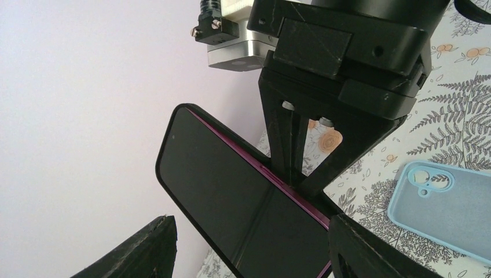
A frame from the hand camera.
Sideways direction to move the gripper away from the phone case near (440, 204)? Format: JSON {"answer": "left"}
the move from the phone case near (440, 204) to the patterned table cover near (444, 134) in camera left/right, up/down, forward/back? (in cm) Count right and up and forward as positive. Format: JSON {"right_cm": 2.6, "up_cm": 7.0, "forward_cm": 2.8}
